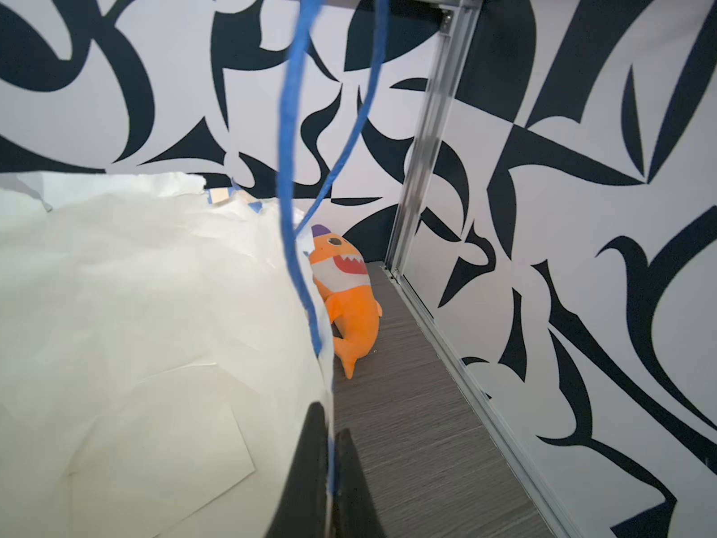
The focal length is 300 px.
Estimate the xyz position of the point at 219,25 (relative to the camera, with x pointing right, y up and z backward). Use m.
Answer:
(-0.170, 0.276, -0.360)

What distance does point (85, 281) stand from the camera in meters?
0.204

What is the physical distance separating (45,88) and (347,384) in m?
0.490

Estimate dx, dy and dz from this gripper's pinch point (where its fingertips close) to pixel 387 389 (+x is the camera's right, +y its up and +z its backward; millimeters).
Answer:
(42, -101, -313)

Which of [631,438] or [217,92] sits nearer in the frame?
[631,438]

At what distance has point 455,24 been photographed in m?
0.436

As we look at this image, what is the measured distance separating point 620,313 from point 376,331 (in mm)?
274

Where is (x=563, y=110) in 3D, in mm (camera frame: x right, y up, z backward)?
(225, 163, -344)

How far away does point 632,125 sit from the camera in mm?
291

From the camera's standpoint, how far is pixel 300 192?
1.710 feet

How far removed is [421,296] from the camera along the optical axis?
2.041 ft

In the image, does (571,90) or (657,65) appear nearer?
(657,65)

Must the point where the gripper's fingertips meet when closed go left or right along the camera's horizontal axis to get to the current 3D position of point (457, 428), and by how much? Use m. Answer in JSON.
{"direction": "right", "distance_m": 0.128}

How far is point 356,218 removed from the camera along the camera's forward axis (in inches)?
23.52

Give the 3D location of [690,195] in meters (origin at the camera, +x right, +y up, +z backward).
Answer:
(0.270, 0.056, -0.259)

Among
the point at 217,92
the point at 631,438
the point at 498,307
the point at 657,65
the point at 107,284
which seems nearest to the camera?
the point at 107,284

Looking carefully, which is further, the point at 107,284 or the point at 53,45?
the point at 53,45

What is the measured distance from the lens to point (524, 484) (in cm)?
35.6

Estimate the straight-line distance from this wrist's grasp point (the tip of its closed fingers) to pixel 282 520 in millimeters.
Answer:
37

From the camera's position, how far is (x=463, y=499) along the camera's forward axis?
323mm

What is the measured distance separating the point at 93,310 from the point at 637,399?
1.579 feet

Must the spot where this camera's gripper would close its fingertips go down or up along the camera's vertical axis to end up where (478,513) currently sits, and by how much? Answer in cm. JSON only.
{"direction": "down", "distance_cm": 18.4}

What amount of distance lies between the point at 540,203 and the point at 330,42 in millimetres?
341

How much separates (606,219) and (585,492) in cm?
29.0

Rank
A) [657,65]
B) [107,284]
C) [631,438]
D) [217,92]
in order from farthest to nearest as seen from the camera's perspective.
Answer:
[217,92]
[631,438]
[657,65]
[107,284]

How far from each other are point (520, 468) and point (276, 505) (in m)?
0.316

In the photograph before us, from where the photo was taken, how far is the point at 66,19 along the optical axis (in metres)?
0.309
